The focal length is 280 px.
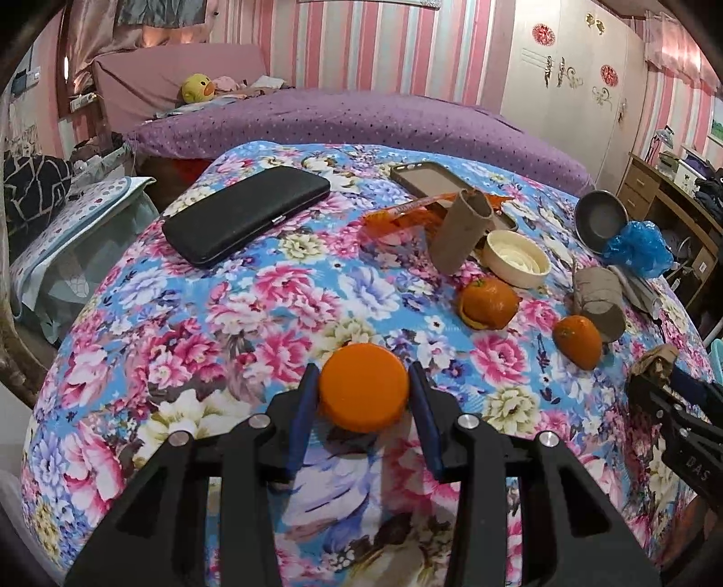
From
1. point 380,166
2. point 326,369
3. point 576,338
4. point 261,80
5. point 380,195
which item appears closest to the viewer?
point 326,369

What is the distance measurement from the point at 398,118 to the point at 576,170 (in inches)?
28.56

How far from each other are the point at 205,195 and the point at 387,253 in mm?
203

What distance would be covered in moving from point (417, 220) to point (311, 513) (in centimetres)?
22.7

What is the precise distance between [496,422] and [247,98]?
2.007 metres

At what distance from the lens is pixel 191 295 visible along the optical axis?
15.9 cm

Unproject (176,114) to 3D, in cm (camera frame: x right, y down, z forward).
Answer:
(-98.2, -96.7, 98.6)

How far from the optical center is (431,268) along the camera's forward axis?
200 millimetres

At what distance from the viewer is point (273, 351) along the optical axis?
139 mm

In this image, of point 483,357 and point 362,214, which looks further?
point 362,214

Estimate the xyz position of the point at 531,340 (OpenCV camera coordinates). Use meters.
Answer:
(0.111, 0.029, 0.157)

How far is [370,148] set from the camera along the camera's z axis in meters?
0.363

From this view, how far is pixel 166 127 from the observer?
810 mm

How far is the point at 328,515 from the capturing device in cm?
8.4

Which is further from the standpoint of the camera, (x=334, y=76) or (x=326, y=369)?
(x=334, y=76)

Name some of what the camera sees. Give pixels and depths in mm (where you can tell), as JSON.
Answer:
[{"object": "black case", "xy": [246, 211], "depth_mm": 209}, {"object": "grey pan", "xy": [600, 219]}, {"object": "phone case", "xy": [429, 180], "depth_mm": 299}, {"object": "floral bedspread", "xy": [253, 316], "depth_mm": 154}, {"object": "orange wrapper", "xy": [402, 216]}, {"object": "cream lid", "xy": [517, 257], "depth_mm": 212}]

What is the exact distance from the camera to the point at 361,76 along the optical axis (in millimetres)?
2093

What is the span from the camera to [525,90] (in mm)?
1479
